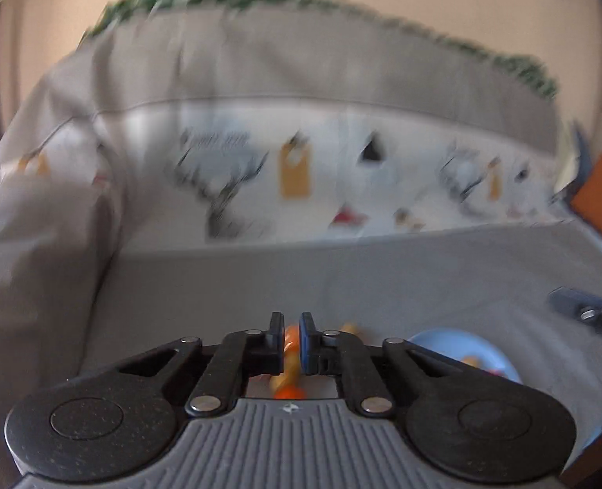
| estimated depth of the point at (321, 293) | 42.1 centimetres |
| distance the point at (315, 293) to the blue plate at pixel (469, 350) | 23.9 centimetres |
| nearer item, the blue plate at pixel (469, 350) vs the point at (228, 265) | The blue plate at pixel (469, 350) |
